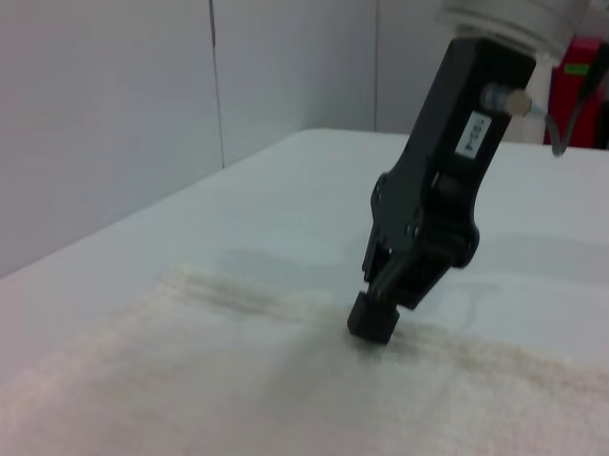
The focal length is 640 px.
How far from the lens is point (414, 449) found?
0.287 metres

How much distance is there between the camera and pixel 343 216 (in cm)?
54.8

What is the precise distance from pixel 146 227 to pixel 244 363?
0.768ft

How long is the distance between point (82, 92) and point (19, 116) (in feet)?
0.198

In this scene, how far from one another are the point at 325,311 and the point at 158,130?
10.65 inches

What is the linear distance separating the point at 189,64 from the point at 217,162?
0.111m

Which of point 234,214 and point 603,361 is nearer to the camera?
point 603,361

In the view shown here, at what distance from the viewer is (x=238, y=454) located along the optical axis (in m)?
0.290

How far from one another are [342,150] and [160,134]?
233mm

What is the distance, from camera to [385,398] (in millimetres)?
321

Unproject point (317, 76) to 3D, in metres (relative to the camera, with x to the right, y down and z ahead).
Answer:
(0.016, -0.196, 0.831)

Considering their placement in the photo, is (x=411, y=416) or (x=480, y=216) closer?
(x=411, y=416)

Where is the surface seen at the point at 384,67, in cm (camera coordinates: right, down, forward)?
(12.7, -25.6, 102.6)

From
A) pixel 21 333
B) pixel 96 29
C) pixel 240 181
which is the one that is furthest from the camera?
pixel 240 181

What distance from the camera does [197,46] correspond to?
1.994 ft

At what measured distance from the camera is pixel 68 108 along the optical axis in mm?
485

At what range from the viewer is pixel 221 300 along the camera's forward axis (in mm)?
423

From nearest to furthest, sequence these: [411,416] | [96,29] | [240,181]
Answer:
[411,416] < [96,29] < [240,181]

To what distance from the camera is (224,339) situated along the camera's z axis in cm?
37.9

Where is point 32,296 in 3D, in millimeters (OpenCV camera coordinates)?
(-188, 47, 443)

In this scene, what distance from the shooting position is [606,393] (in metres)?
0.316

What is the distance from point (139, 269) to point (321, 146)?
34.6cm

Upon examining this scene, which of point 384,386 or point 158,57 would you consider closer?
point 384,386
